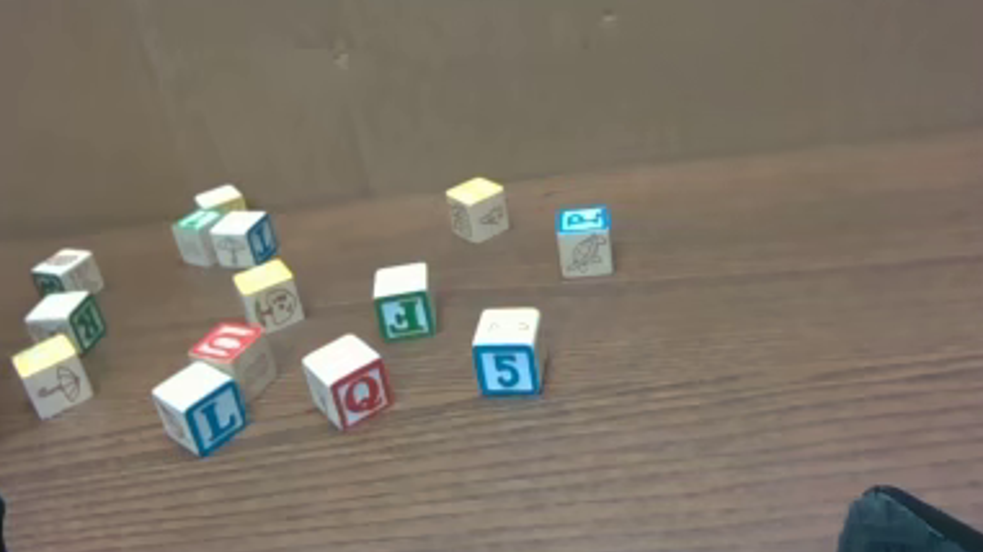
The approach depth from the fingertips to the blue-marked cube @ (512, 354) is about 26 cm.
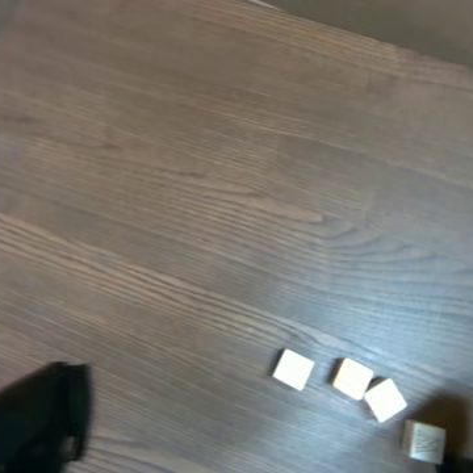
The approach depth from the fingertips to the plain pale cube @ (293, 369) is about 24 cm.
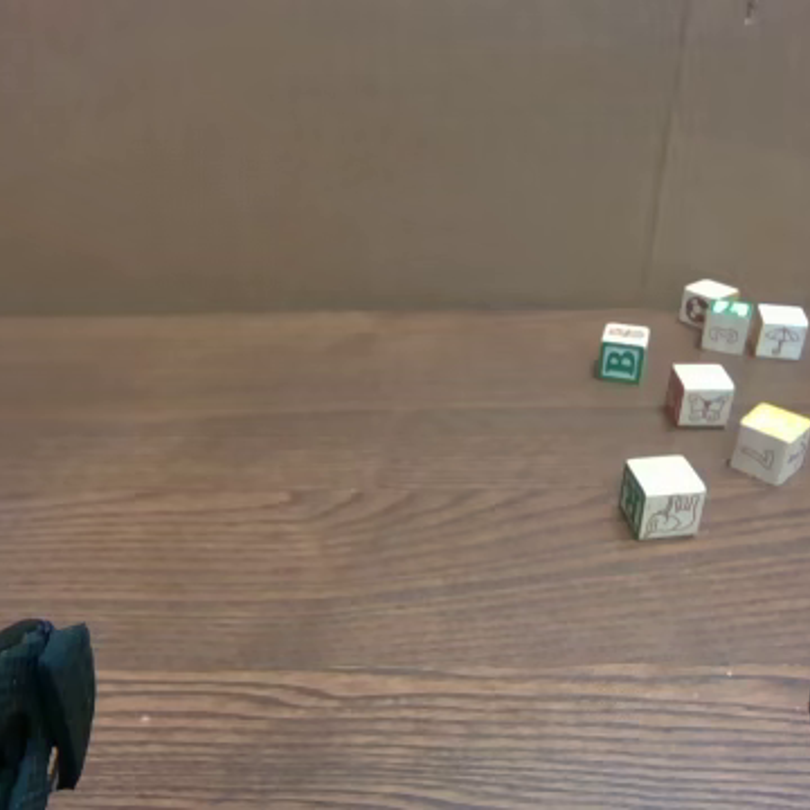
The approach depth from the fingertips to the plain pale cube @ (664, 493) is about 22 cm.
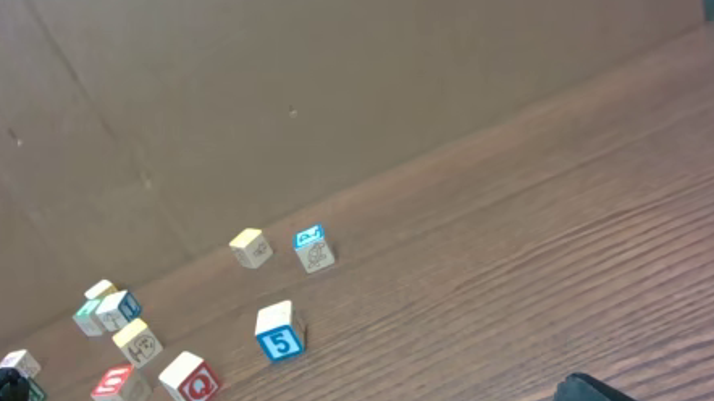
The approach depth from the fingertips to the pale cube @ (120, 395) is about 25 cm.
